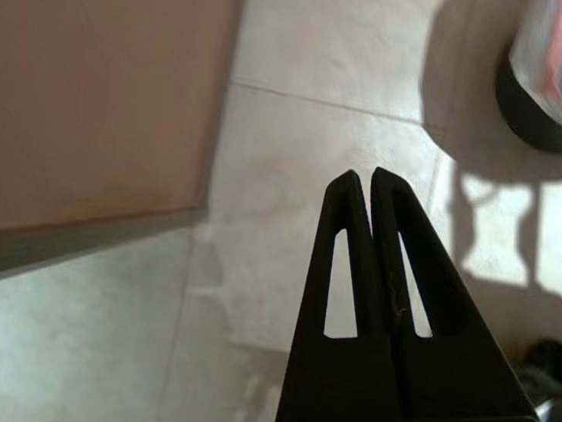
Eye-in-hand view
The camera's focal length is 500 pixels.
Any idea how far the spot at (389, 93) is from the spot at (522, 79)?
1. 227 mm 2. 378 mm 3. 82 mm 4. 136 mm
1.
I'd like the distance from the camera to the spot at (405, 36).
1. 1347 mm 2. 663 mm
2.
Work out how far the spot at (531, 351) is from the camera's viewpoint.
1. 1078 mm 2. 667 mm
2.
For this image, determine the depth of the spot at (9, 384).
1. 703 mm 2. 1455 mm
1.
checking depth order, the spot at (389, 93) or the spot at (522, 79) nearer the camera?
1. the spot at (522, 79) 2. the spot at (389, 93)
1.
